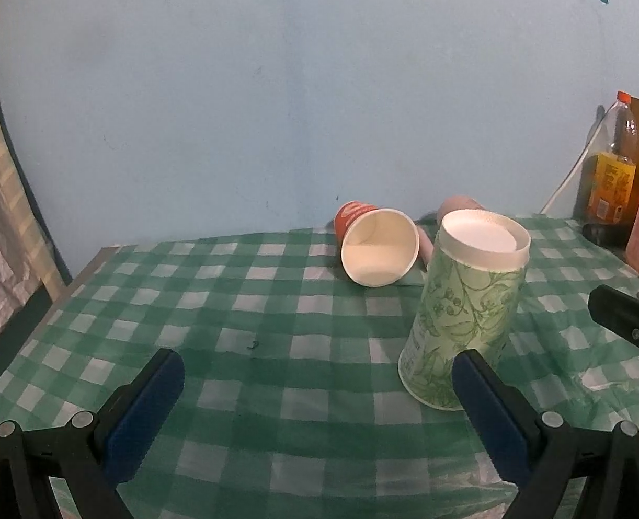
> The green patterned paper cup located at 465,301: less than 41 centimeters from camera? True or false?
True.
> Please determine how far apart the orange paper cup located at 376,244 and the spot at 136,149 are. (Unit: centimetres) Leave out the unit.
36.8
> From the camera, how far is the orange paper cup located at 376,244? (Unit: centimetres) Leave out the unit.
38.5
> From where this photo was taken, how far away is the spot at 80,181? (Unit: centimetres) Leave out the unit.
41.2
> Which of the green checked tablecloth located at 265,375 or the spot at 50,312 is the shorter distance from the camera?
green checked tablecloth located at 265,375
> From the camera, how far is the spot at 372,93? (Unit: centimetres) Leave out the unit.
38.4
> What is the distance between the camera and the spot at 515,26? (Unit: centimetres) Leave out the unit.
31.7
